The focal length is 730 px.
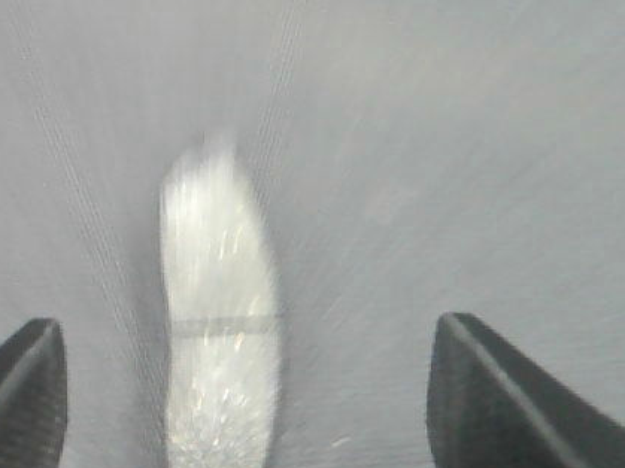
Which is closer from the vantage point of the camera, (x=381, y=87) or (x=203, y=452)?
(x=203, y=452)

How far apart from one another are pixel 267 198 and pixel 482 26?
0.108 m

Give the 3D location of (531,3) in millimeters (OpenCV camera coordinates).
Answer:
(85, -90, 291)

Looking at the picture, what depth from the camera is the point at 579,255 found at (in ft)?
0.915

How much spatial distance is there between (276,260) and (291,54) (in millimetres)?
78

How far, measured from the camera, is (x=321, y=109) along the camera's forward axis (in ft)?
0.893

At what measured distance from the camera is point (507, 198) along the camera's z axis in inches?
10.93

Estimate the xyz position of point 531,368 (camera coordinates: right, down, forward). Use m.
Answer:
(0.029, 0.018, 0.105)

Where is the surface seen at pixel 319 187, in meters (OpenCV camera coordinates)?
(0.003, -0.017, 0.268)

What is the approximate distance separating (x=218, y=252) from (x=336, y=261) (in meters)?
0.044

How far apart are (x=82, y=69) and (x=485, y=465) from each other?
0.689ft

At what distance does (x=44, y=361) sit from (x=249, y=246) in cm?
16.0

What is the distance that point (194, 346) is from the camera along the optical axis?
241 mm

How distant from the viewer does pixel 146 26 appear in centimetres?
26.6

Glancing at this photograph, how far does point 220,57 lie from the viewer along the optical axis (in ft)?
0.883

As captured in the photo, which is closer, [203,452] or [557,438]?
[557,438]

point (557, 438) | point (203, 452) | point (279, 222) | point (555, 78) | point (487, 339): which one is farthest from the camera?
point (555, 78)

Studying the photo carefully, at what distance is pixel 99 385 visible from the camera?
0.247 meters

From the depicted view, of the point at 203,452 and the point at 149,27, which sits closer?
the point at 203,452

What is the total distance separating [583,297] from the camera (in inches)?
10.90

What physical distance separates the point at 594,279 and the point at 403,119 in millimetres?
89

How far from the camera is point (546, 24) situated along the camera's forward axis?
11.44 inches

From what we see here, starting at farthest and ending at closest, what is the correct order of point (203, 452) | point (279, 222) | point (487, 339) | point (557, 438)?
point (279, 222), point (203, 452), point (487, 339), point (557, 438)
